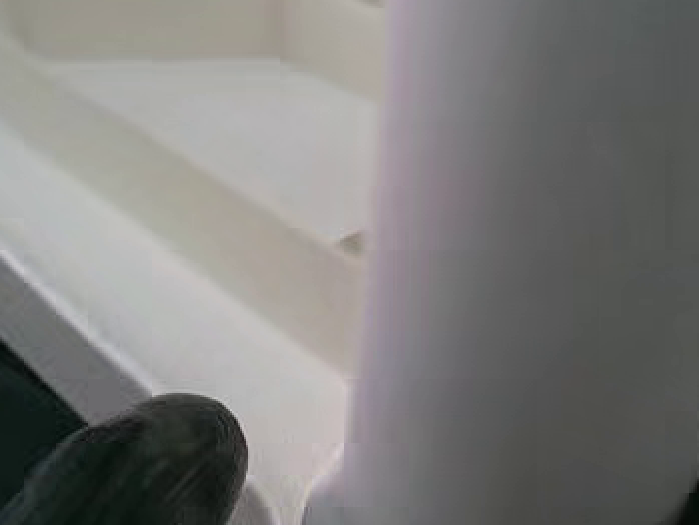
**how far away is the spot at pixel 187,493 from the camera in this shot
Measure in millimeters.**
77

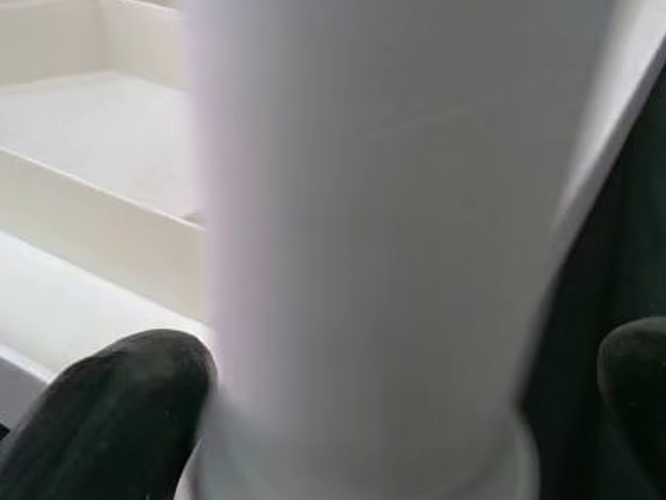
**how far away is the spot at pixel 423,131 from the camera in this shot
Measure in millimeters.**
57

